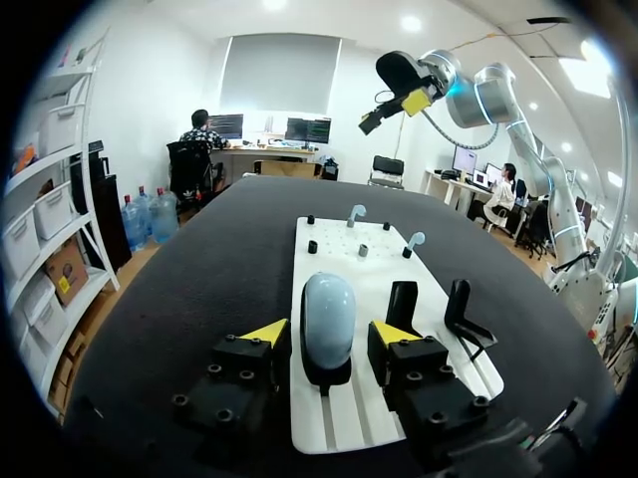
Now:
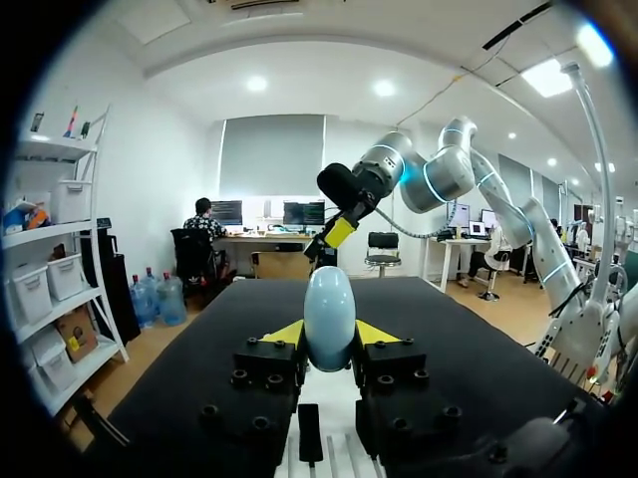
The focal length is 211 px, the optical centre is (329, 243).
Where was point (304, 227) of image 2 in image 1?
[306, 143]
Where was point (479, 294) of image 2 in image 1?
hidden
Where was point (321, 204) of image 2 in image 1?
[327, 122]
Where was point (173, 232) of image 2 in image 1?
[169, 146]
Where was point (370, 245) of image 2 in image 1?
[374, 168]
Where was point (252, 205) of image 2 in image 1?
[254, 120]
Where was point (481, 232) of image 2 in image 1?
[484, 183]
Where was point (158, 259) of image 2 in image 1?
[151, 174]
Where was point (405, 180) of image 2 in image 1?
[453, 92]
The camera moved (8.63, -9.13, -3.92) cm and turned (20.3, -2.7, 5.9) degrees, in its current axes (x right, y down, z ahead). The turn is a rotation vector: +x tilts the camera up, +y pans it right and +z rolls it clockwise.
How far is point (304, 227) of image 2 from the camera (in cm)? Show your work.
Match in image 1: (306, 143)
Lens distortion: too large to triangulate
Depth ≈ 268.8 cm
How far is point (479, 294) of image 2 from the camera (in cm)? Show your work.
Match in image 1: hidden, so can't triangulate
Depth ≈ 207.1 cm
